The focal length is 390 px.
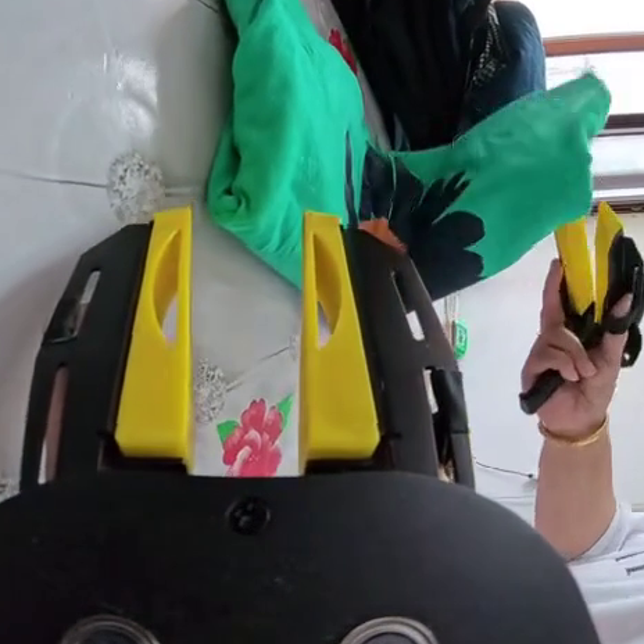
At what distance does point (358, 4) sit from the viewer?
0.468 m

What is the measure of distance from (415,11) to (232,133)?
48.3 centimetres

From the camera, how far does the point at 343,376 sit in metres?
0.081

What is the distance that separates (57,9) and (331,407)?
200 millimetres

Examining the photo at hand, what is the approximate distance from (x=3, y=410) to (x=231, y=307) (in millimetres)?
172

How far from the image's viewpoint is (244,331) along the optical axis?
0.980 ft

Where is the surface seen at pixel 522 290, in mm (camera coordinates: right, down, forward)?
(1490, -160, 2749)

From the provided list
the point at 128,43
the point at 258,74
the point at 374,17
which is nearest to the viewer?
the point at 128,43

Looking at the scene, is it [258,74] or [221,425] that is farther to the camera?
[221,425]

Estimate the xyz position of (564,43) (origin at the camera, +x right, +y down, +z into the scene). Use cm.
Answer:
(171.7, -166.3, 189.5)

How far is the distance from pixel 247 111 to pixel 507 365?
2.798 meters

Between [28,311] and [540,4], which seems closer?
[28,311]

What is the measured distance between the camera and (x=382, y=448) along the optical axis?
0.074m

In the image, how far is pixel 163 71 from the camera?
0.603 feet

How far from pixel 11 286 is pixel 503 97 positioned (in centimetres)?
80.2

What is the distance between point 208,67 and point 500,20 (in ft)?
2.509

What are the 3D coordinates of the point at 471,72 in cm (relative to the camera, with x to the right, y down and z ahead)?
(31.0, -45.4, 62.7)

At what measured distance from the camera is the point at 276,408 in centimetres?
35.7

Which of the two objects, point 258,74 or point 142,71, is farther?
point 258,74

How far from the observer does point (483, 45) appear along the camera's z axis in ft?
2.007

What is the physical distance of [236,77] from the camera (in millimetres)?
223

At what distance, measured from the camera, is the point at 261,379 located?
1.075ft

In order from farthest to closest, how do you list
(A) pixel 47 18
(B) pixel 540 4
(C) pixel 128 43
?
(B) pixel 540 4, (C) pixel 128 43, (A) pixel 47 18
